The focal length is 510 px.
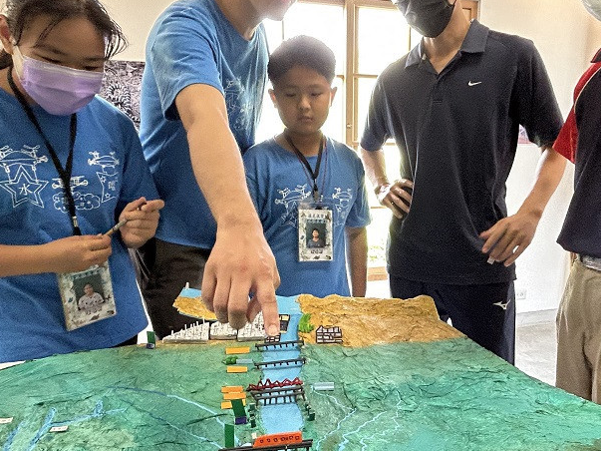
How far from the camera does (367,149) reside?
1988 mm

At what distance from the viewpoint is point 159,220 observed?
151 cm

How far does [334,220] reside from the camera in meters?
1.72

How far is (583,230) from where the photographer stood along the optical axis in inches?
45.0

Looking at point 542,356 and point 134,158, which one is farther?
point 542,356

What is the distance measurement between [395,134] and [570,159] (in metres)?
0.63

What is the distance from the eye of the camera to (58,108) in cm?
131

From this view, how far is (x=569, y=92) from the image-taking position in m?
3.79

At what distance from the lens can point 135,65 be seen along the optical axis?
3.07 m

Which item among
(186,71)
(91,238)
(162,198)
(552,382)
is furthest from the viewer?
(552,382)

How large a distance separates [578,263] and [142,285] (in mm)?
1266

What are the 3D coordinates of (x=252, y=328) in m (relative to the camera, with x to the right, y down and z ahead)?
(-0.12, 0.28, 1.39)

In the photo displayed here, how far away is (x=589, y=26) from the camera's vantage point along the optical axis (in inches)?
147

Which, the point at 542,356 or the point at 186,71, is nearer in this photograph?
the point at 186,71

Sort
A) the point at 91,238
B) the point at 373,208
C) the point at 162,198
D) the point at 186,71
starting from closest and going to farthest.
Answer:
the point at 186,71 → the point at 91,238 → the point at 162,198 → the point at 373,208

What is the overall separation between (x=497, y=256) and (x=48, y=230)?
1.22 meters

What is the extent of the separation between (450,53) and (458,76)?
10 centimetres

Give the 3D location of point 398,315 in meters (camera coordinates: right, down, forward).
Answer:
(0.30, 0.27, 1.51)

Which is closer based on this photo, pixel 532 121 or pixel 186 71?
pixel 186 71

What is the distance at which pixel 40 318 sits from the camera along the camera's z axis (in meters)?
1.34

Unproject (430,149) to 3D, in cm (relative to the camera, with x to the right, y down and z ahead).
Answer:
(42, -24, 162)

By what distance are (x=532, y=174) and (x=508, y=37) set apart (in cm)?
247

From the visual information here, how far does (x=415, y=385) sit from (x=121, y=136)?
1.02m
